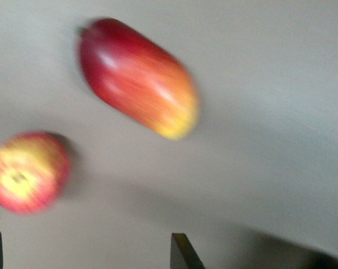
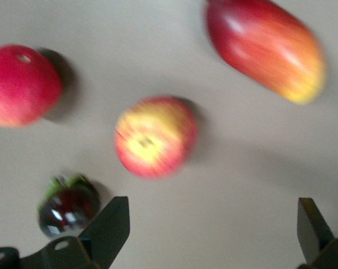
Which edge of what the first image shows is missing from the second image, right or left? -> right
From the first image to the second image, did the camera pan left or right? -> left
